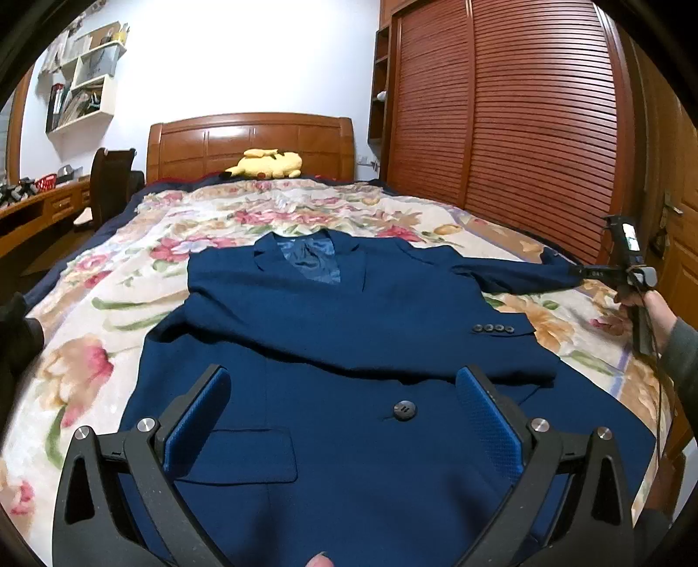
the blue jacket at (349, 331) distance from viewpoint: 0.28 meters
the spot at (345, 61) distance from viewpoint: 1.34 meters
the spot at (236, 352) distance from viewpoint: 0.24 meters
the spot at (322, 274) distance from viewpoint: 0.41 meters
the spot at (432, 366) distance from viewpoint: 0.23 meters
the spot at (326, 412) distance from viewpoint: 0.19 meters
